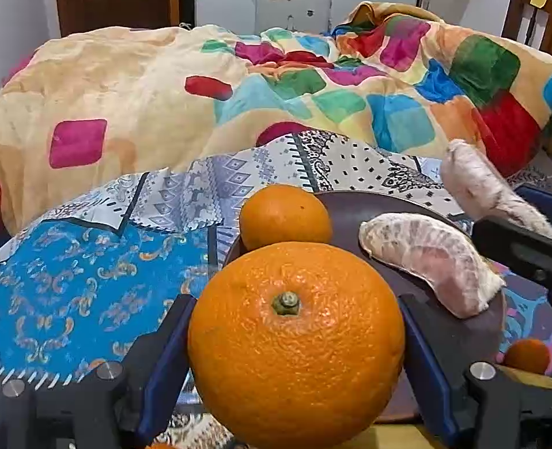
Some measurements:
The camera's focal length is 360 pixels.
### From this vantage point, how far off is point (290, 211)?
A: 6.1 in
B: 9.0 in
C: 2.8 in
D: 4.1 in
B

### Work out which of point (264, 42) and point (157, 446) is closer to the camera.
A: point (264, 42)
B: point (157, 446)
B

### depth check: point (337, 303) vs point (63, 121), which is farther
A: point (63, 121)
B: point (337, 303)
A

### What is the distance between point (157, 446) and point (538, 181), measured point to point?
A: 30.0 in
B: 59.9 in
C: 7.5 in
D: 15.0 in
A

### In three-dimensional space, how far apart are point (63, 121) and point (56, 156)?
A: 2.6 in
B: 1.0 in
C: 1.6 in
A

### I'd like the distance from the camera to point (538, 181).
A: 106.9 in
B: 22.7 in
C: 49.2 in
B

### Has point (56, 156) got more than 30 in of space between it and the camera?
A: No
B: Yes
A

